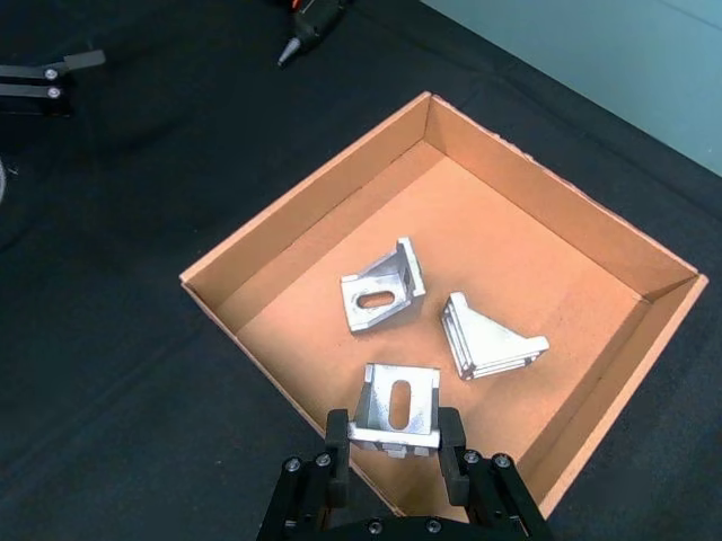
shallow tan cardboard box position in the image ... x=283, y=220
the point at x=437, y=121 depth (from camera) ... 30.5 cm
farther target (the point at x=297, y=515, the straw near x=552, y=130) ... can't see any straw
